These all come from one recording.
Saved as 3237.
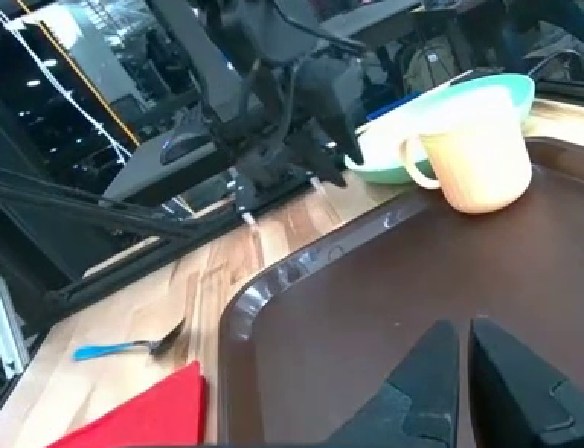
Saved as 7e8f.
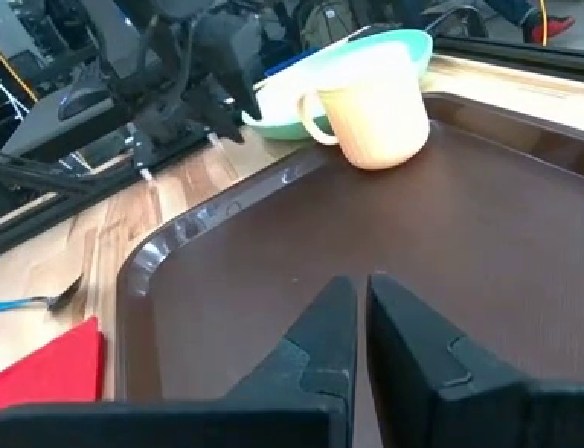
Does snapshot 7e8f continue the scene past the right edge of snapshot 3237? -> yes
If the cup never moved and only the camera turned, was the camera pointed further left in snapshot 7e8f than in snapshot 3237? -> no
